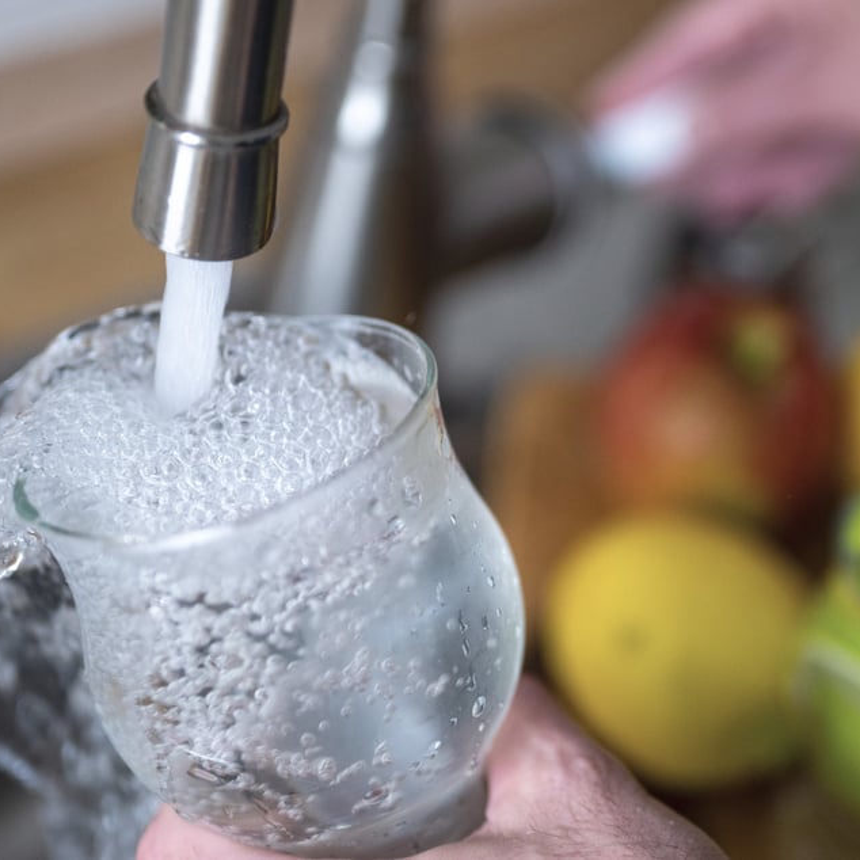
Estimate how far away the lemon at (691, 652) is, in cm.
42.5
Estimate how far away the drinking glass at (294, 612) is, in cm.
21.9
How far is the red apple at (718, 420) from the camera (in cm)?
53.3
